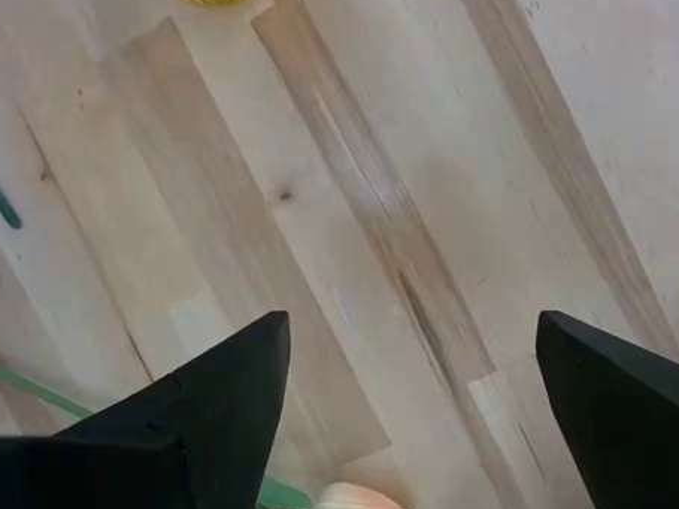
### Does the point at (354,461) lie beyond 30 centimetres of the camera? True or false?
false

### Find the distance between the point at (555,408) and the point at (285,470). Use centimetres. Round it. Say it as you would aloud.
seventeen centimetres

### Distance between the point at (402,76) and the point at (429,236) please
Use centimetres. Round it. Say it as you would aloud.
seven centimetres

